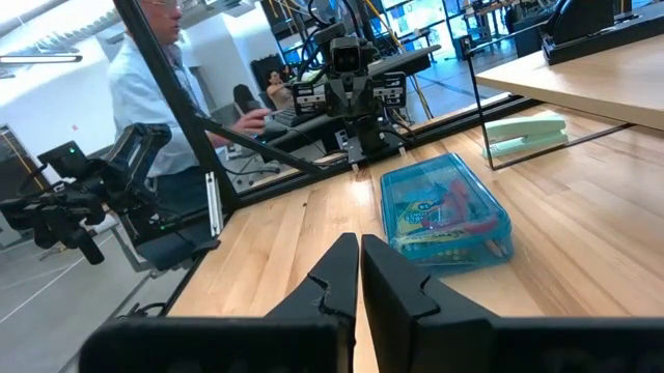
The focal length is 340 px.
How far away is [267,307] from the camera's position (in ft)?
1.366

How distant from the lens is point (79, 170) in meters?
0.728

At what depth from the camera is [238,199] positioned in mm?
808

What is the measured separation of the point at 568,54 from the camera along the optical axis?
35.7cm

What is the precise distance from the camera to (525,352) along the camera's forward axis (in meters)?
0.037

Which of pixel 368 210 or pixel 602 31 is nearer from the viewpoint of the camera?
pixel 602 31

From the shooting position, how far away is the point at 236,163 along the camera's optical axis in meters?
0.868

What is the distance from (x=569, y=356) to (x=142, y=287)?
299.2 centimetres

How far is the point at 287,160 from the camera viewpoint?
0.760 m

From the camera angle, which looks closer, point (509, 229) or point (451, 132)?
point (509, 229)

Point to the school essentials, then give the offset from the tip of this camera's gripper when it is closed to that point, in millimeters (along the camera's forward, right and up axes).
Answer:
(443, 212), offset (272, 116, -7)

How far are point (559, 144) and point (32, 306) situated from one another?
4.097 meters

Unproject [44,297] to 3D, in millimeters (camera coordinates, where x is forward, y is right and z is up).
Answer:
(3116, -2660, -1002)

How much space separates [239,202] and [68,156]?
0.367m

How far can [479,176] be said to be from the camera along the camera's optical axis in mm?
518

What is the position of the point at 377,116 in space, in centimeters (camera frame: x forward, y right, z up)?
(72.7, 10.0, 15.8)

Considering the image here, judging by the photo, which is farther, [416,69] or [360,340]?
[416,69]

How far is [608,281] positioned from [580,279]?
0.019 meters
